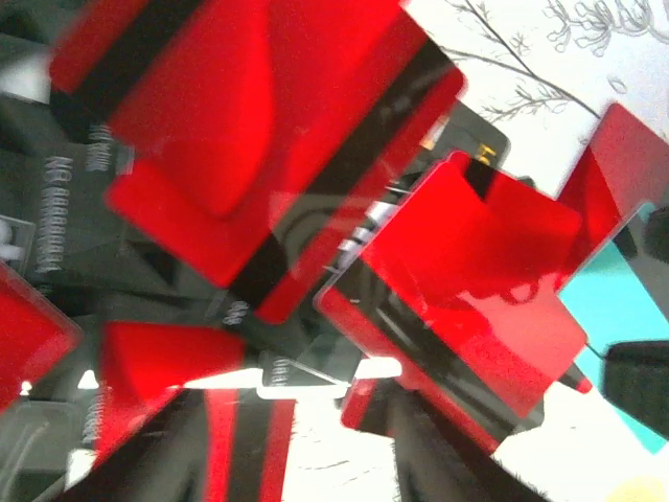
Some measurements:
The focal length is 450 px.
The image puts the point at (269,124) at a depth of 112 millimetres.
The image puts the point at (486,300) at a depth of 142 millimetres.
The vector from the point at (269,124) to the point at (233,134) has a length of 9 millimetres.
